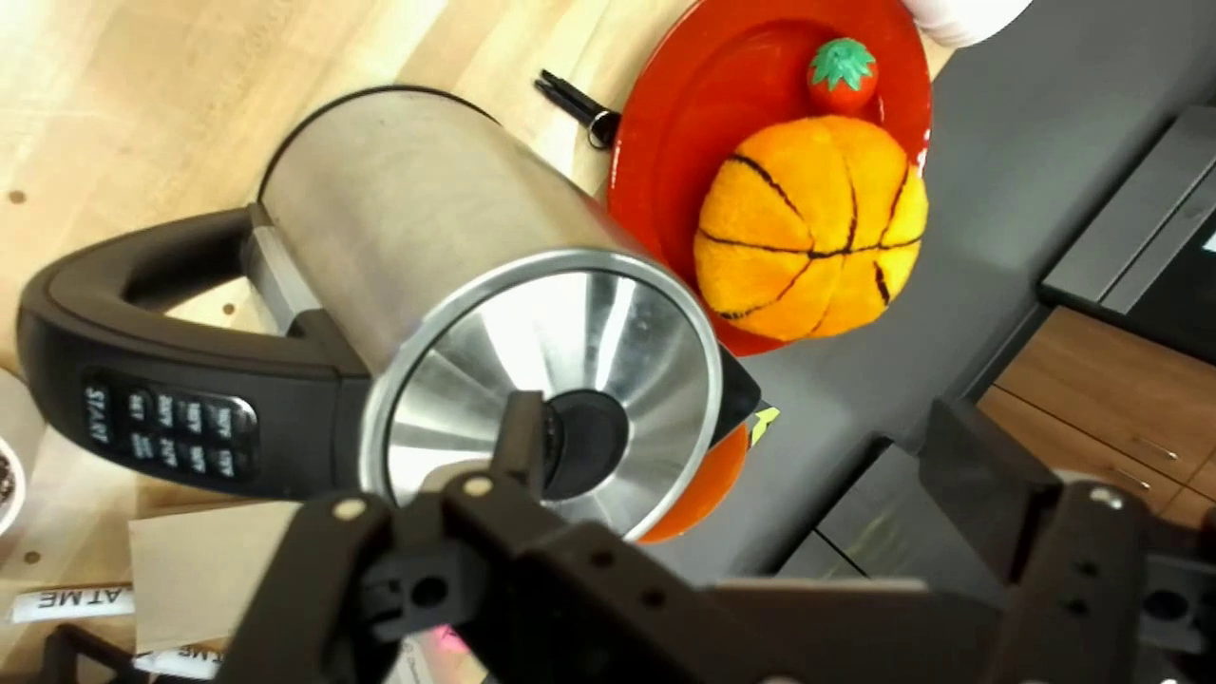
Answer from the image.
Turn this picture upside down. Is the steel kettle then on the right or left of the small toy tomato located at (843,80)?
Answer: right
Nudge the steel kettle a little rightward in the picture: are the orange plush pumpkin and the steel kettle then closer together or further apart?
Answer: closer together
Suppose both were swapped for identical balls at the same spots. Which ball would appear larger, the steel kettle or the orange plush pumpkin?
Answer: the steel kettle
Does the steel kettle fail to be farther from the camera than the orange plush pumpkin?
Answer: yes
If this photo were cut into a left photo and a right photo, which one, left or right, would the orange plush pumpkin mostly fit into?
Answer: right
